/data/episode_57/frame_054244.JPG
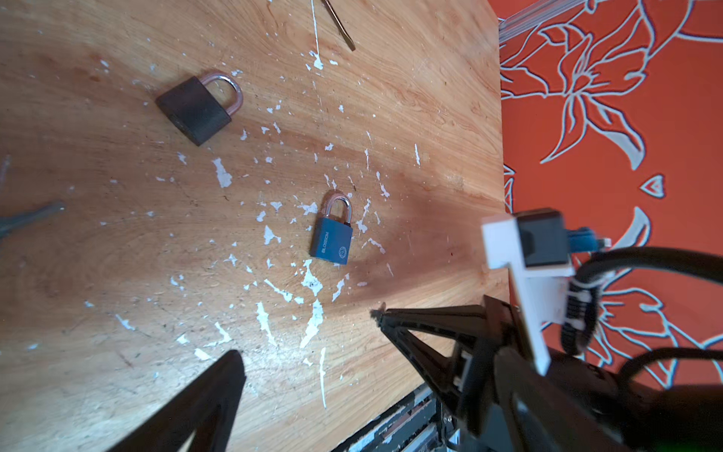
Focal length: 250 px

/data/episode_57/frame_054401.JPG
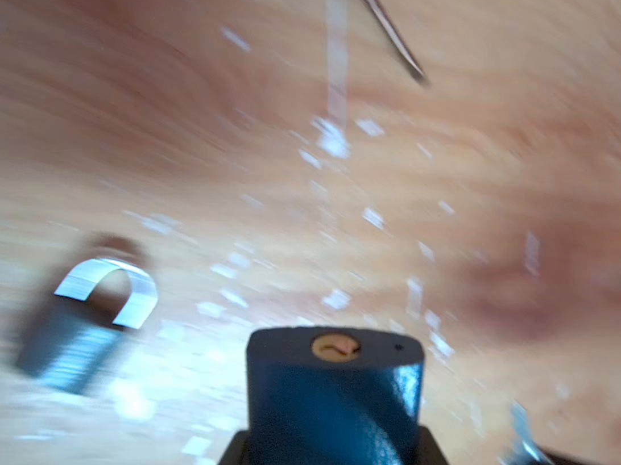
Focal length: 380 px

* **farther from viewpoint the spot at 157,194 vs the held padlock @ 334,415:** spot at 157,194
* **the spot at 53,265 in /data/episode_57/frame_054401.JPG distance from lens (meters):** 0.15
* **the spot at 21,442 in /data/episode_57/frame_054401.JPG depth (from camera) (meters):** 0.16
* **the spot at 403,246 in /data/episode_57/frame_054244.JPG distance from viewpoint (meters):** 0.33
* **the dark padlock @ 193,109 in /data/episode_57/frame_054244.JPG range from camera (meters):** 0.16
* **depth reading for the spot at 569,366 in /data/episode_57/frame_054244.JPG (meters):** 0.17
